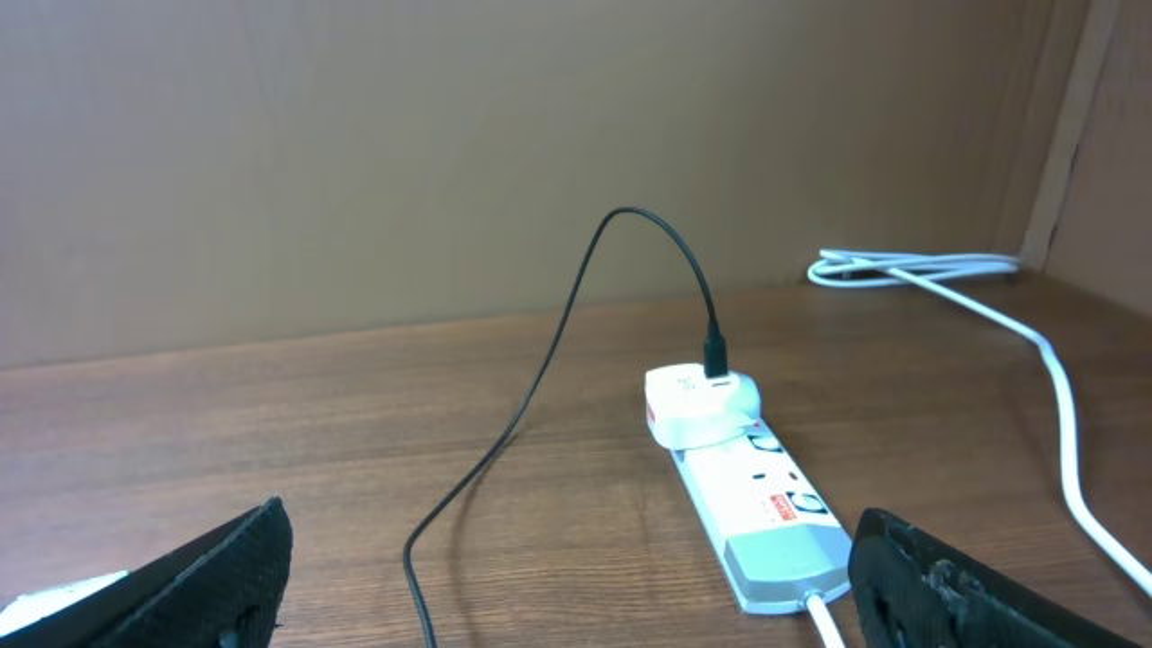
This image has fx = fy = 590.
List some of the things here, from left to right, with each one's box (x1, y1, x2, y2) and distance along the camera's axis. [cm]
white power adapter: [644, 364, 851, 616]; 28.8 cm
white power strip: [646, 250, 1152, 648]; 28.8 cm
white cable: [808, 250, 1152, 598]; 62.2 cm

